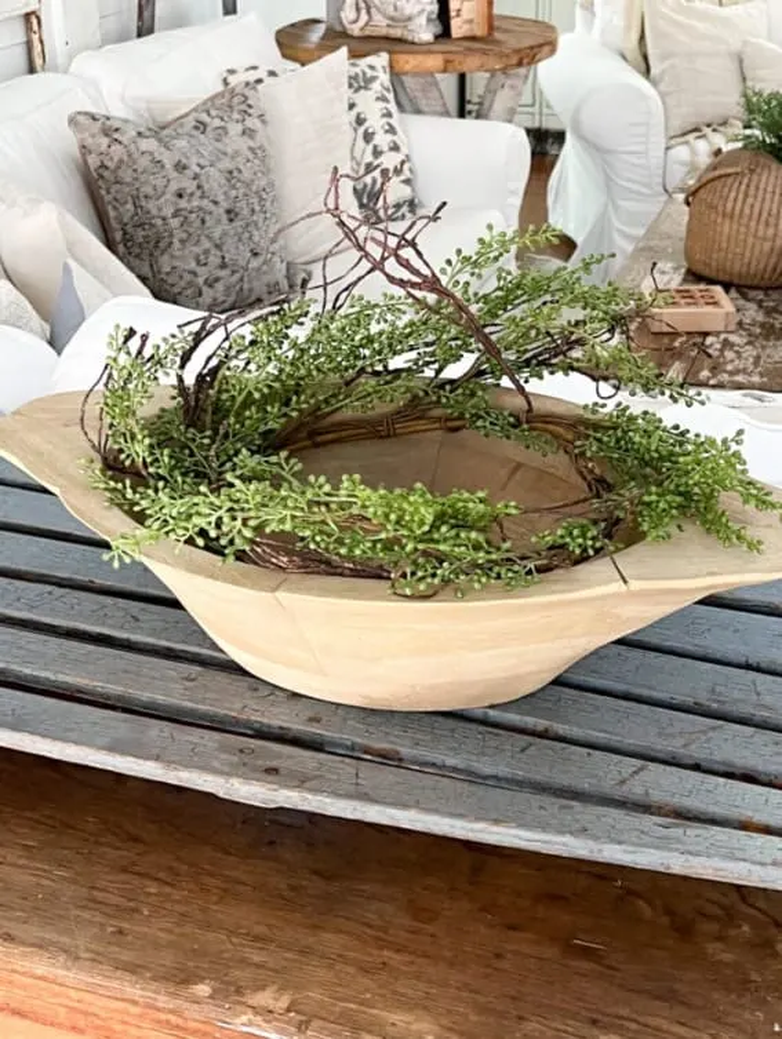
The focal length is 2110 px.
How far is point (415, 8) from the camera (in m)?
5.445
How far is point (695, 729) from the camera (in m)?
2.527
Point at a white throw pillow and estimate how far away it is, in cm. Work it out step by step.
Pixel: (299, 146)
Endpoints: (291, 72), (316, 259)
Span in the image = √((316 − 291)² + (259 − 72)²) = 189 px
Actual span ≈ 42.0 cm
Distance from the camera = focal length × actual span ÷ span in the image = 2110 × 42.0 ÷ 189 = 468.9 cm
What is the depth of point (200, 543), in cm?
245.8
